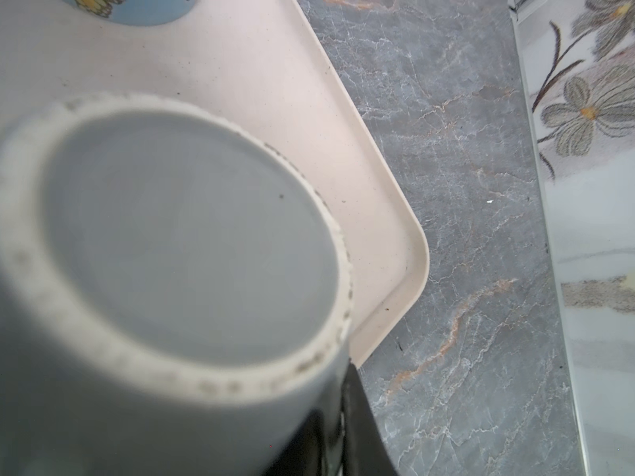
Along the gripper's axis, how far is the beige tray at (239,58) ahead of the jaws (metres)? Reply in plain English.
That'd be 0.129 m.

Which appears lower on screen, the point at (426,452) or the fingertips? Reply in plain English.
The point at (426,452) is lower in the photo.

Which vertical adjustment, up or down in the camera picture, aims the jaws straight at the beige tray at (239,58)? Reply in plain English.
Camera frame says up.

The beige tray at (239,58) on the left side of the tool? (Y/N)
Y

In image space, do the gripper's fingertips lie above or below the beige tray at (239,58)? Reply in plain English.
In the camera image, the gripper's fingertips are below the beige tray at (239,58).

